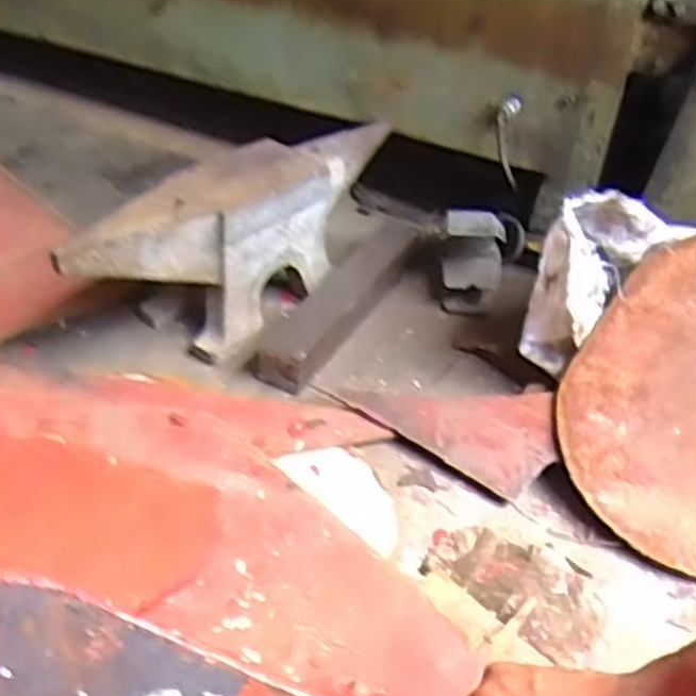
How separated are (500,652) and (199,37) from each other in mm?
1405

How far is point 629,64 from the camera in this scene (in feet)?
3.793

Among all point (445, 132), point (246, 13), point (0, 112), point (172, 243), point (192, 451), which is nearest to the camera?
point (192, 451)

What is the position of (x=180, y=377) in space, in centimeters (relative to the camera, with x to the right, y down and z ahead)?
(-23.4, 4.1, 110.4)

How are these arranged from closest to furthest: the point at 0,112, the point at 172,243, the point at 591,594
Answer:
the point at 591,594, the point at 172,243, the point at 0,112

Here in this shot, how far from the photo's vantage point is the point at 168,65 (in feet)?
5.721

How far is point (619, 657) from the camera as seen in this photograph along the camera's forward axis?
801 millimetres

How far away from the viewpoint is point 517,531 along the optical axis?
3.049 feet

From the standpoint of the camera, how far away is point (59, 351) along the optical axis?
113.5 centimetres

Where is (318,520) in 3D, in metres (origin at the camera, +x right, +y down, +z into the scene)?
(-0.032, 0.191, 0.872)

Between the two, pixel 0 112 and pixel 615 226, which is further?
pixel 0 112

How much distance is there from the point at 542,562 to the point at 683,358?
352 millimetres

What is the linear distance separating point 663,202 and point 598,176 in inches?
5.40

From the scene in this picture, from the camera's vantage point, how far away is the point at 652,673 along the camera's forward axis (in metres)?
0.391

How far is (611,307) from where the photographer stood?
1.065 m

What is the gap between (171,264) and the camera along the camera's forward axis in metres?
1.059

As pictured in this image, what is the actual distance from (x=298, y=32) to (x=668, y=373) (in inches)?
38.72

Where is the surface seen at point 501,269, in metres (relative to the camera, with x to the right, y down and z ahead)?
(0.270, -0.137, 1.398)

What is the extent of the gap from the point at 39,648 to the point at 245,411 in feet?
2.172

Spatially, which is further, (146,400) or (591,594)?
(146,400)

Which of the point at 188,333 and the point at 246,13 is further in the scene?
the point at 246,13

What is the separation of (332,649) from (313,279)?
68.1cm

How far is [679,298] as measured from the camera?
3.560ft
